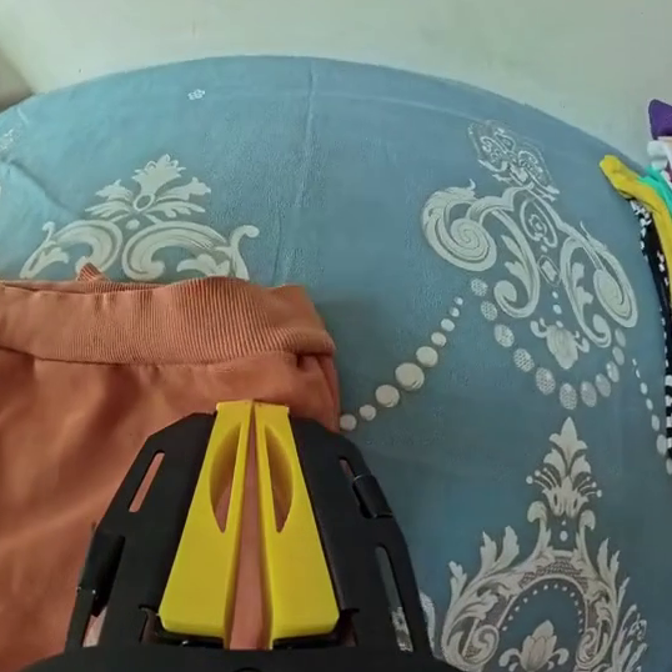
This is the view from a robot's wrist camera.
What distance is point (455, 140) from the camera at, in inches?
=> About 17.1 in.
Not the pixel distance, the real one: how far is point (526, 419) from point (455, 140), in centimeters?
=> About 35.8 cm.
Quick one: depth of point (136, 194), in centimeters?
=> About 35.6 cm.
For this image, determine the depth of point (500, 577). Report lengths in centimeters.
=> About 21.4 cm.
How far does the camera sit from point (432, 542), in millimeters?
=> About 223 mm.
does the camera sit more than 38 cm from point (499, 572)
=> Nope.
